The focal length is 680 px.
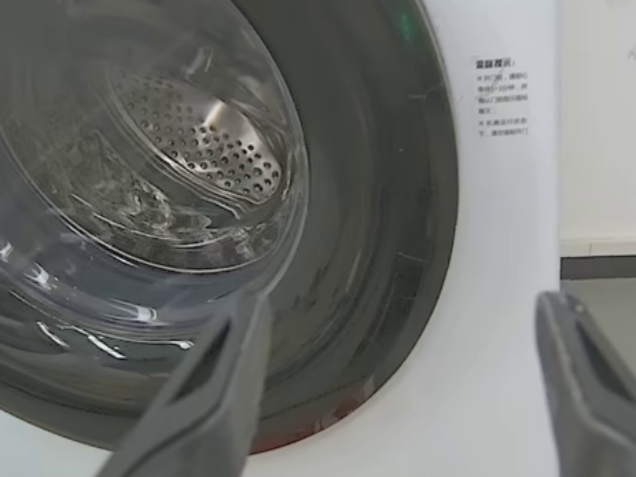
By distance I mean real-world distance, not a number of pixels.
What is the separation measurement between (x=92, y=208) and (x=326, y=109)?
263 mm

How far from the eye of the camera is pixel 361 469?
22.62 inches

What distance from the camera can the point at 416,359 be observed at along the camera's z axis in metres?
0.503

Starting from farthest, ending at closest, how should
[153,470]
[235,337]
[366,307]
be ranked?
[366,307] → [235,337] → [153,470]

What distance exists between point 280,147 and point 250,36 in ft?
0.272

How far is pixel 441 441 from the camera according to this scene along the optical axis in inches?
21.19

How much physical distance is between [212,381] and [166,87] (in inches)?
17.18

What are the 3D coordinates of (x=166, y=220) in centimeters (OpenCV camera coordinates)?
(-12.3, -1.4, 57.1)

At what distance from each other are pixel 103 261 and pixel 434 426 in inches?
12.47

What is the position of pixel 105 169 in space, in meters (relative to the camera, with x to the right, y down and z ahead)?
(-0.167, -0.054, 0.557)

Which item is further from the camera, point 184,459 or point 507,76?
point 507,76

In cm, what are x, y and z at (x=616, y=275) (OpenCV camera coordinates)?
(48.9, 6.0, 107.3)

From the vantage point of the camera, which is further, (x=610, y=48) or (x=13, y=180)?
(x=610, y=48)

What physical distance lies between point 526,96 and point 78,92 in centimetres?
32.4

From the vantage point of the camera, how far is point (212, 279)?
0.573 m

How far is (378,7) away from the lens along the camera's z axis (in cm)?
35.3

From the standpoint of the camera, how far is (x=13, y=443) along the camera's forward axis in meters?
0.662

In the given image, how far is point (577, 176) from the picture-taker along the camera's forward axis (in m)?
1.007

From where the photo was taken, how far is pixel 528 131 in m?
0.401

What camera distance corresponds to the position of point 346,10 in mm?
362

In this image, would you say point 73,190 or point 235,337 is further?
point 73,190

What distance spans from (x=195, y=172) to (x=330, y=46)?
198mm

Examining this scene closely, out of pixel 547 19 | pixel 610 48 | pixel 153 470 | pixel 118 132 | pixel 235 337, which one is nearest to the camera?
pixel 153 470
